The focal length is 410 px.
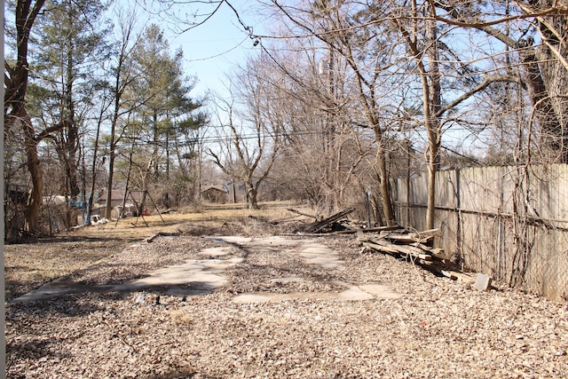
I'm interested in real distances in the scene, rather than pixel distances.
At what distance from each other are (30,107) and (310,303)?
18046mm

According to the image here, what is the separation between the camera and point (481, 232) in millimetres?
6461

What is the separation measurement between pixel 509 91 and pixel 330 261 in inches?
185

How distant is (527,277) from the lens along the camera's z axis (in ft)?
17.6

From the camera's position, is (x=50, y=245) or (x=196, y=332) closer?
(x=196, y=332)

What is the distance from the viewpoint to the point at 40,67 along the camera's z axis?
18094 mm

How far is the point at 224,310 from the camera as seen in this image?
4.75 metres

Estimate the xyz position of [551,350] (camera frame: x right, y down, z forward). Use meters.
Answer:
(2.25, 1.35, 3.44)

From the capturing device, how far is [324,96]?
9797 mm

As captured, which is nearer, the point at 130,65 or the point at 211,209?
the point at 130,65

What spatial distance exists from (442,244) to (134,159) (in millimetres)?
22634

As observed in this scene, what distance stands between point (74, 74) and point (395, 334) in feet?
65.3

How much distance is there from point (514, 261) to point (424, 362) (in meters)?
2.99

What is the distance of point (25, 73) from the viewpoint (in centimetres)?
1166

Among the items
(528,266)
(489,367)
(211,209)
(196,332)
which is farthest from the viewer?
(211,209)

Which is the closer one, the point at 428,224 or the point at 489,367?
the point at 489,367

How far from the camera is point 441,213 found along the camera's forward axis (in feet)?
26.3

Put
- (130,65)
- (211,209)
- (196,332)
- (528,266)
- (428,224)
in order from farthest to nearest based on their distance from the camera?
(211,209)
(130,65)
(428,224)
(528,266)
(196,332)

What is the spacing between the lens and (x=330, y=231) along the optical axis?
1328 centimetres

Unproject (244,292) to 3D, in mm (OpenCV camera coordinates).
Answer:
(-542, 1412, 5605)

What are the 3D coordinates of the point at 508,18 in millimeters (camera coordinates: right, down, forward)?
(1560, -1187, 2834)

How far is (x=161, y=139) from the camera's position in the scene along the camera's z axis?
1146 inches

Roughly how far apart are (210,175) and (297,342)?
5247 cm
